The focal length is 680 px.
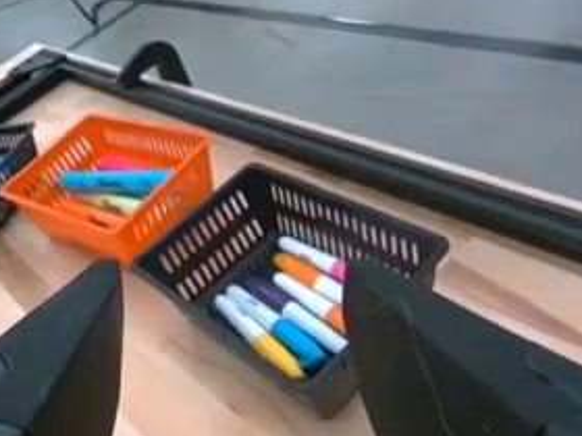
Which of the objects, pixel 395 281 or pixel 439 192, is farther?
pixel 439 192

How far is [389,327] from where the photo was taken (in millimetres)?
93

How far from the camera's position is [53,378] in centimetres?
6.5

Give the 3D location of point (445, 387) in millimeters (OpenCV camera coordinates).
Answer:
(16, 18, 80)

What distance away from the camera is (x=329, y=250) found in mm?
436

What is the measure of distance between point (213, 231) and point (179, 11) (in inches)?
112.61

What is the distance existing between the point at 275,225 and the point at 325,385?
0.148 meters

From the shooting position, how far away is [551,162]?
171.8 cm

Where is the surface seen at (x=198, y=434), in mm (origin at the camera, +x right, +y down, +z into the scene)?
(-52, 119, 375)

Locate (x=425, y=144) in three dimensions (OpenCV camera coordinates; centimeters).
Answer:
(34.8, -20.1, 188.5)

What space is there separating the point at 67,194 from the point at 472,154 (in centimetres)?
142.3

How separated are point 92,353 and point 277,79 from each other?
2330mm

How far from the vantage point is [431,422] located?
8.4cm

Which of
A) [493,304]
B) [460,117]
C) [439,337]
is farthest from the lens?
[460,117]

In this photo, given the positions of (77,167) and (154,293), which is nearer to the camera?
(154,293)

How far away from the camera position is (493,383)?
0.072 meters

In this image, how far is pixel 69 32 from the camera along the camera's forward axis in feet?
10.620

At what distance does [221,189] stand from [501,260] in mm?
171

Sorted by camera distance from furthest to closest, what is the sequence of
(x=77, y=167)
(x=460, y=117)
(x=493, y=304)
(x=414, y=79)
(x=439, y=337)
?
(x=414, y=79), (x=460, y=117), (x=77, y=167), (x=493, y=304), (x=439, y=337)

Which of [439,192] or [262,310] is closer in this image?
[262,310]

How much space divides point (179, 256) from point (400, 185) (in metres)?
0.153

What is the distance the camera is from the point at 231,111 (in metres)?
0.597

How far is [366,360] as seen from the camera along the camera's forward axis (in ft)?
0.332
